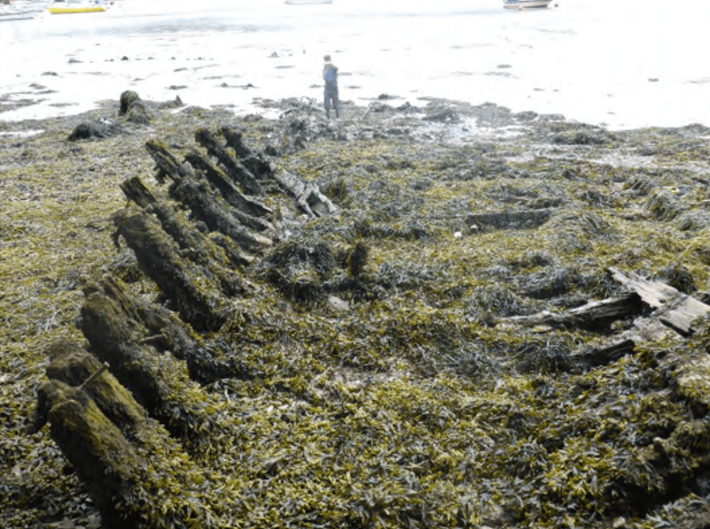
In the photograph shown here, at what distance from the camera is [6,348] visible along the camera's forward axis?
5.30m

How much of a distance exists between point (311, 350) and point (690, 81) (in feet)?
72.2

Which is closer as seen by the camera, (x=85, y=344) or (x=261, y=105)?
(x=85, y=344)

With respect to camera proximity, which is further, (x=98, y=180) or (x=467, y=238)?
(x=98, y=180)

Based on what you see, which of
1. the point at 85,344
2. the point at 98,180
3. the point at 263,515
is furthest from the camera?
the point at 98,180

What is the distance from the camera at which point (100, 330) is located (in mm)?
3988

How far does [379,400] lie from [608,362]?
2.06m

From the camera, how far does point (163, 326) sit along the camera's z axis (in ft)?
15.9

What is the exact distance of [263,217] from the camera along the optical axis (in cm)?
849

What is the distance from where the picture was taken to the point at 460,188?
10.3m

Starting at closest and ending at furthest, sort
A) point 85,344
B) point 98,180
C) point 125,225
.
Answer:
point 85,344 < point 125,225 < point 98,180

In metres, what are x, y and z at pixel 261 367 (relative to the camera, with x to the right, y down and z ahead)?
(-0.86, 0.95, 5.09)

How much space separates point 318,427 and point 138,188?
3.72 metres

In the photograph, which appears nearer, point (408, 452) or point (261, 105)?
point (408, 452)

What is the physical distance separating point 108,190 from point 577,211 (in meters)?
8.46

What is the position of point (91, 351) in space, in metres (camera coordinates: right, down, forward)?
(-1.93, 0.64, 4.04)

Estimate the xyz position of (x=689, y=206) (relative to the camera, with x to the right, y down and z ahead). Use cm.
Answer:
(534, -92, 877)

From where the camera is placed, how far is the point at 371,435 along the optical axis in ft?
14.2

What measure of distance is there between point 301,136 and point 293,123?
728 mm

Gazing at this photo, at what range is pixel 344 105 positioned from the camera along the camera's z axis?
1970 centimetres

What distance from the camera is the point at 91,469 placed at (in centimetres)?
313

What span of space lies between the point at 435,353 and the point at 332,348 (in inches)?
40.4

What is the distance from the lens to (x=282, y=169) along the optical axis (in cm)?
1030
